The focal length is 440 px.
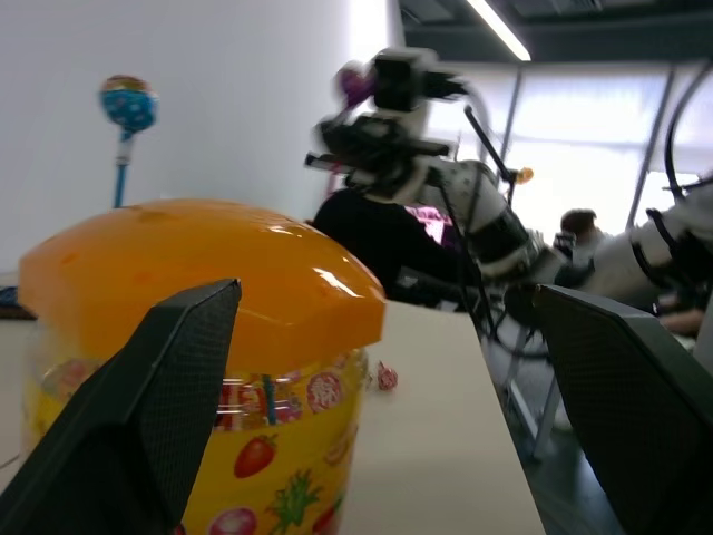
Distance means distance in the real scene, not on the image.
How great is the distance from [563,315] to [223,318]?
0.229 ft

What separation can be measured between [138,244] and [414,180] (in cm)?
26.9

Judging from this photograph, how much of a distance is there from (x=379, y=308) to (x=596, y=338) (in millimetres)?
98

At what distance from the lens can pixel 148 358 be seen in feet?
0.207

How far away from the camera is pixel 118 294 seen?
125 mm

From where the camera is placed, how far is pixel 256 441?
140 millimetres

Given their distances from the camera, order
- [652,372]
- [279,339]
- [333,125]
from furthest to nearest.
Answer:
[333,125]
[279,339]
[652,372]

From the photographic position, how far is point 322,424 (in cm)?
15.2

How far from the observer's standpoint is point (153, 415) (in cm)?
6.0

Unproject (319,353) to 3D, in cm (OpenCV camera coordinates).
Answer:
(-1.2, 2.7, 14.2)

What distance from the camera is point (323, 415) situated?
152 mm

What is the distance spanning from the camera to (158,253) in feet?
0.438

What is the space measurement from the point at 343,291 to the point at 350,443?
0.064 meters

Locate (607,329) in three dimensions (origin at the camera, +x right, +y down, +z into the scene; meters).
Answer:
(0.043, 0.010, 0.074)

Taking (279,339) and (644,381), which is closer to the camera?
(644,381)

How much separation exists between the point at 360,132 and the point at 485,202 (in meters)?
0.134

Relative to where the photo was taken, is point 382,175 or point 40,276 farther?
point 382,175

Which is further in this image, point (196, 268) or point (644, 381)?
point (196, 268)

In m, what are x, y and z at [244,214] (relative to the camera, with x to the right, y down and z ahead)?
(-0.043, -0.021, 0.170)

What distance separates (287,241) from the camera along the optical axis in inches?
6.23

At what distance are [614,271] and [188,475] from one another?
41.2cm

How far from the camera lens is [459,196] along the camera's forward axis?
393mm

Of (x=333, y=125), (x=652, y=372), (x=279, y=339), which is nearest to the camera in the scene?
(x=652, y=372)
